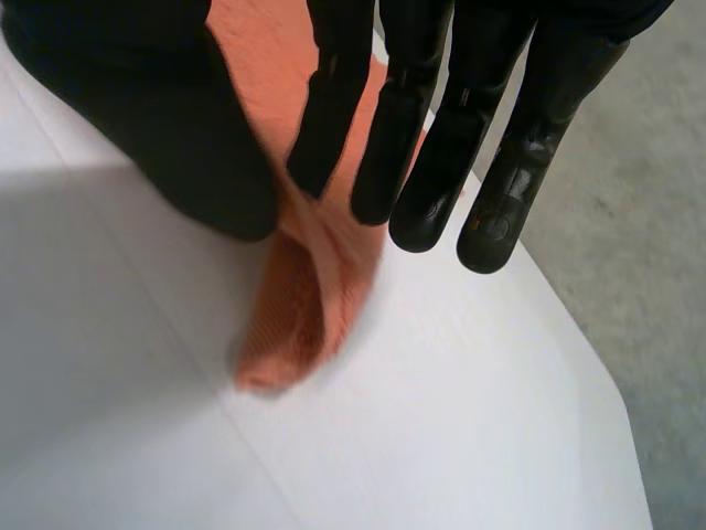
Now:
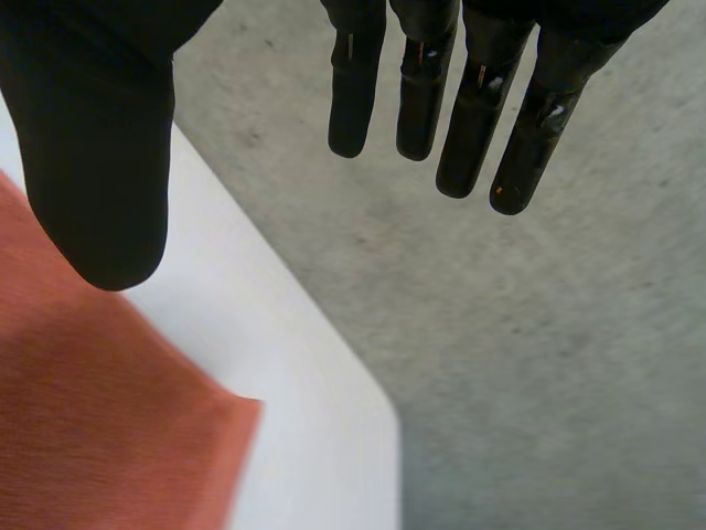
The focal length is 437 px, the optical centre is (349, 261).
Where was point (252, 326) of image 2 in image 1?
[503, 279]
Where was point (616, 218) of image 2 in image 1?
out of view
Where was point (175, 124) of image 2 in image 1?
hidden
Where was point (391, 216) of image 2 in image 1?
[644, 178]
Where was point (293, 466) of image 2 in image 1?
[562, 422]
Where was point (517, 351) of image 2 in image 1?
out of view
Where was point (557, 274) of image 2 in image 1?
out of view
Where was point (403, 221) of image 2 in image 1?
[659, 183]
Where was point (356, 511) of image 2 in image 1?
[614, 484]
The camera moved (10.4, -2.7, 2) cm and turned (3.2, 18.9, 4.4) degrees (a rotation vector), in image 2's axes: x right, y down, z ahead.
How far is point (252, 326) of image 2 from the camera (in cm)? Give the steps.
In image 1: (503, 279)
Lens distortion: small
With the camera's turn undone = (503, 279) rotated by (-3.2, -18.9, -4.4) degrees = (355, 296)
Parallax in x = 355 - 252 = 103 px
Pixels from centre = 355 - 349 = 6 px
Depth = (focal length * move right - pixels from centre * move ahead) / parallax = (437 * 10.4 - 6 * 2) / 103 = (4544.8 - 12) / 103 = 4532.8 / 103 = 44.0 cm
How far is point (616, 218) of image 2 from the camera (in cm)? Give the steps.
In image 1: out of view, so can't triangulate
Depth by eye ≈ 55.9 cm
